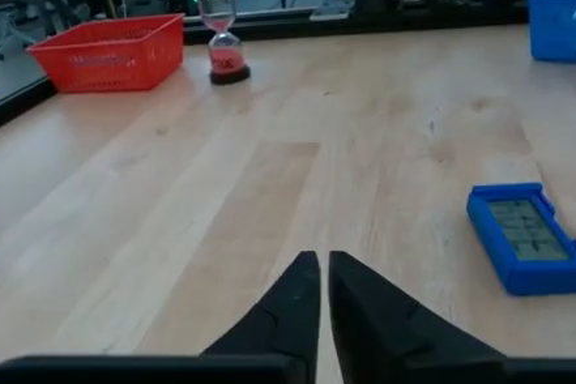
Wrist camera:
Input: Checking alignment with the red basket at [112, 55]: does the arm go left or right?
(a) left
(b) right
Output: (a) left
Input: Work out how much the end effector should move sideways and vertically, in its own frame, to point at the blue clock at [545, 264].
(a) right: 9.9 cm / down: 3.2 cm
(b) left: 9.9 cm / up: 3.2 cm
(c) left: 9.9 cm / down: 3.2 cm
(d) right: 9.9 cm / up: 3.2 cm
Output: (a) right: 9.9 cm / down: 3.2 cm
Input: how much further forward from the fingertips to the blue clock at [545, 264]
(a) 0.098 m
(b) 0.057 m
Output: (b) 0.057 m
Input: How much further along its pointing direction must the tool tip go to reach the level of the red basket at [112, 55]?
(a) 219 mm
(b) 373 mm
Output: (b) 373 mm
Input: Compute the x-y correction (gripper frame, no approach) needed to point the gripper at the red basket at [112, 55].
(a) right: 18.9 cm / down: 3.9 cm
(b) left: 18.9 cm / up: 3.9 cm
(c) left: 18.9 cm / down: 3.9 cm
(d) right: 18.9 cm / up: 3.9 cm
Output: (b) left: 18.9 cm / up: 3.9 cm
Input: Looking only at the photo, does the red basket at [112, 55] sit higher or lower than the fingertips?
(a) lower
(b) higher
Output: (b) higher
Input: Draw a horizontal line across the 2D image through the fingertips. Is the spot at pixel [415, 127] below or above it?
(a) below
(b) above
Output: (b) above
